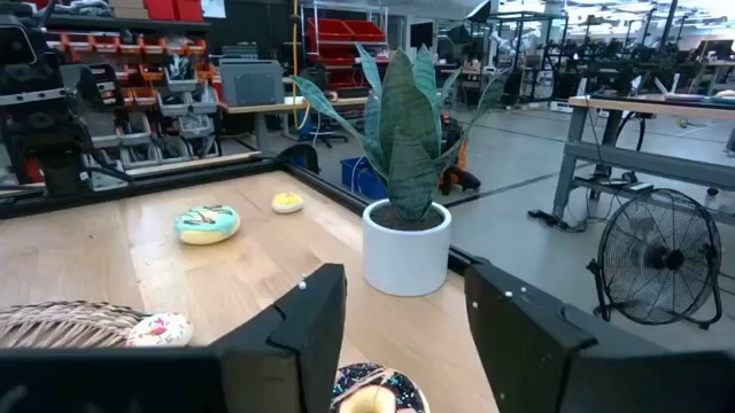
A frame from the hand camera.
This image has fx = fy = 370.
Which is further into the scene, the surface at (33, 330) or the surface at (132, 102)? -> the surface at (132, 102)
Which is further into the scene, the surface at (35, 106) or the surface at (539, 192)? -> the surface at (539, 192)
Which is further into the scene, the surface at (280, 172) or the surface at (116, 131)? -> the surface at (116, 131)
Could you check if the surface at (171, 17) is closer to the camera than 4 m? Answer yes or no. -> yes
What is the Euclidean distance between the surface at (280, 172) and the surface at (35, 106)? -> 0.4 m
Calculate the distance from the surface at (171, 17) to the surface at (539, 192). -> 2.8 m
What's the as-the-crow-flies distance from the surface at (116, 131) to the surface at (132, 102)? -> 0.2 m
